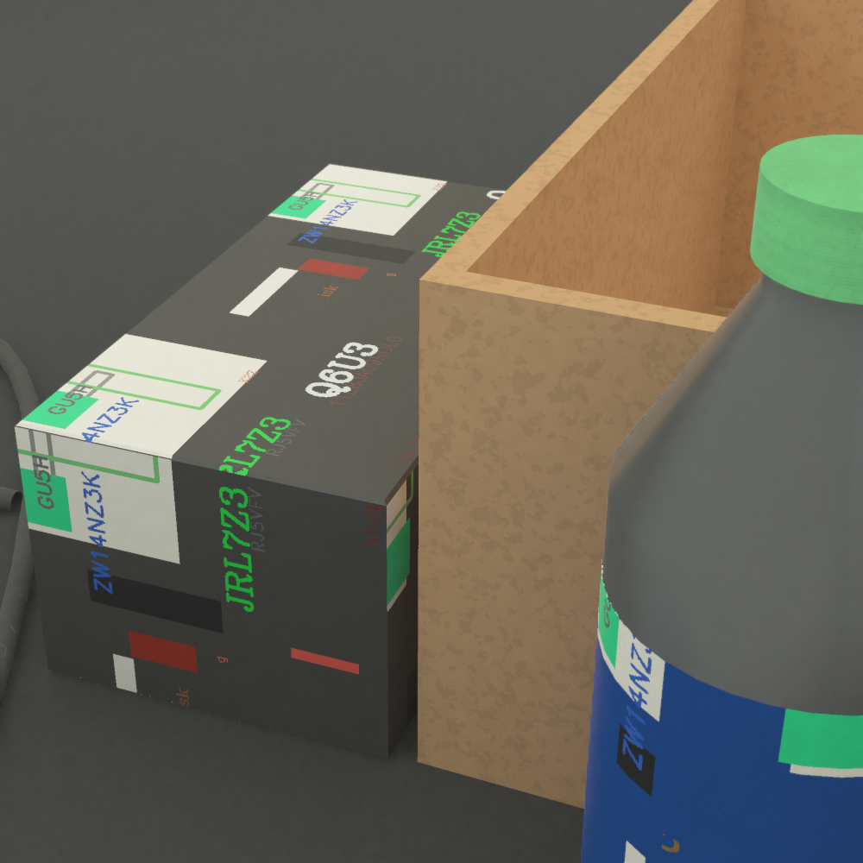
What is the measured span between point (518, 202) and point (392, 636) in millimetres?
97

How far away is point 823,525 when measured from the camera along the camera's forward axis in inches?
8.84

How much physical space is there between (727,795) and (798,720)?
0.019m

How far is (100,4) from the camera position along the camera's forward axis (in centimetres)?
90.0

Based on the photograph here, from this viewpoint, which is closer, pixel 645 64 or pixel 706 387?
pixel 706 387

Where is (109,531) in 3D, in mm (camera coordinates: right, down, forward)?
(-72, 22, 370)

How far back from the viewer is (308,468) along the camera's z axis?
0.349 metres

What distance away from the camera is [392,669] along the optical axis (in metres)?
0.363

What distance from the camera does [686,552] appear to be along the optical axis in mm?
233

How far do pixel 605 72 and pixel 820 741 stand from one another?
61.2 cm

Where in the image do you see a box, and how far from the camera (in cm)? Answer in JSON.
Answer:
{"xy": [255, 473], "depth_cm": 34.8}

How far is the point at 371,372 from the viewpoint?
0.387 metres

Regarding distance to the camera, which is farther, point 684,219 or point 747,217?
point 747,217

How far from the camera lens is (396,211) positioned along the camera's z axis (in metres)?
0.471

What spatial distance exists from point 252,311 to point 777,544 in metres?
0.214

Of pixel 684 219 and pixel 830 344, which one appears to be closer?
pixel 830 344

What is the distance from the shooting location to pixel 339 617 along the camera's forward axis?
0.357 m

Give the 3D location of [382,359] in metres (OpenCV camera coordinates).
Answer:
(-0.012, -0.017, 0.392)
